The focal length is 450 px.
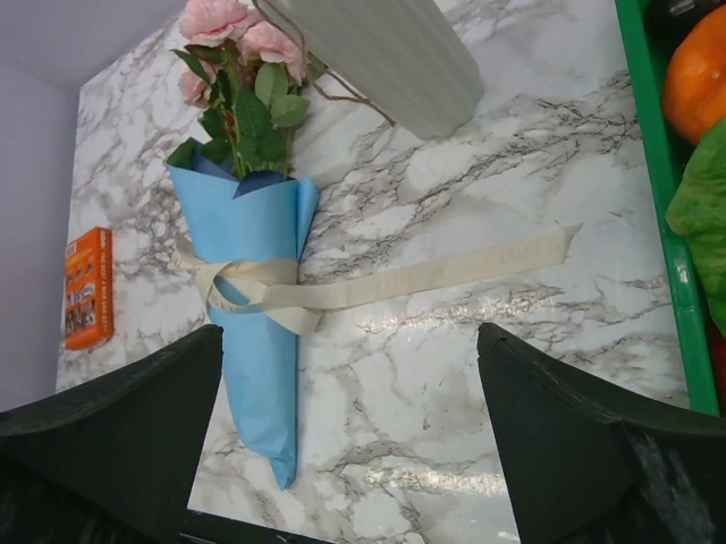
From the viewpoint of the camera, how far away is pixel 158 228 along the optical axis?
2.080 ft

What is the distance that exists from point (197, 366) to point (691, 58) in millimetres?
308

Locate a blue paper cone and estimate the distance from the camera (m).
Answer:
(260,368), 0.430 m

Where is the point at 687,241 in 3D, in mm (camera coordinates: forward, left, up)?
(232, -170, 17)

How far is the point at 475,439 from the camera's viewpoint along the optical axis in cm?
34.7

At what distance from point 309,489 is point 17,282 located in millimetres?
652

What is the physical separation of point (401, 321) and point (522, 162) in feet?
0.55

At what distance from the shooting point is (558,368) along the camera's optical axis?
0.10 metres

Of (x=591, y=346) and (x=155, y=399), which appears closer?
(x=155, y=399)

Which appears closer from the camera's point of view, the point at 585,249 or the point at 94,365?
the point at 585,249

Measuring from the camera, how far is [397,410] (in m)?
0.39

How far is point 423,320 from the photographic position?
38.5 centimetres

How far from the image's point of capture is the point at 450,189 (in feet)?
1.27

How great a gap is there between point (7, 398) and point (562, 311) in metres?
0.84

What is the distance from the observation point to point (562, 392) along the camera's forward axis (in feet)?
0.28

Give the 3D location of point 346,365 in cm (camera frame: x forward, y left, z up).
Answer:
(42.4, 1.8, -8.7)

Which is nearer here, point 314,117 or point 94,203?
point 314,117

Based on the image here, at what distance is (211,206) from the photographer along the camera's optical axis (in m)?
0.45
